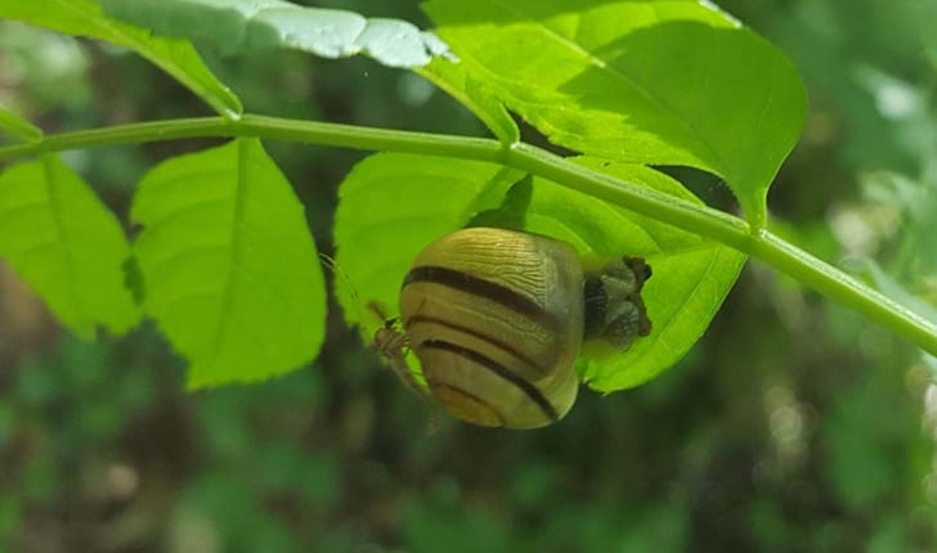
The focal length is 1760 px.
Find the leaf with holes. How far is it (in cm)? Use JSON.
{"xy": [229, 265], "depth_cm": 20.2}
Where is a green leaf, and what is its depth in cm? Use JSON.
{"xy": [563, 212], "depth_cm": 18.1}
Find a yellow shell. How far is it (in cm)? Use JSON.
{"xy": [509, 323], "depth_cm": 17.7}
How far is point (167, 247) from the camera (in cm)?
20.1
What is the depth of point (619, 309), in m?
0.179
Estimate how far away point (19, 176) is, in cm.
20.4
